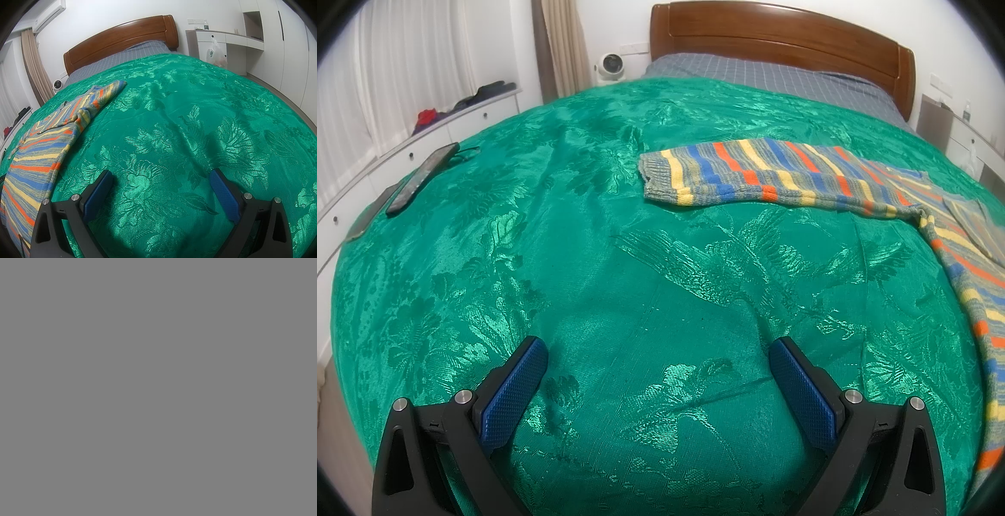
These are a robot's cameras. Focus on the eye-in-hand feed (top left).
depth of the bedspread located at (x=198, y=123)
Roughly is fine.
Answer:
About 134 mm from the camera.
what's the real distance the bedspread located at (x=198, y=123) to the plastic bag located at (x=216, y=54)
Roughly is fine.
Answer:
1434 mm
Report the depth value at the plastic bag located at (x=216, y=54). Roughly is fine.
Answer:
The depth is 1060 mm.
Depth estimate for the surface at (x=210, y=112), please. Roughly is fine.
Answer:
That's 145 mm.
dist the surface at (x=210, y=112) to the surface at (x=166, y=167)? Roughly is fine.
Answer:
approx 92 mm
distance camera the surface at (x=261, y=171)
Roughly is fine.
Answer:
Estimated at 75 mm.
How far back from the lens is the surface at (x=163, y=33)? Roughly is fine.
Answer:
1192 mm or so.
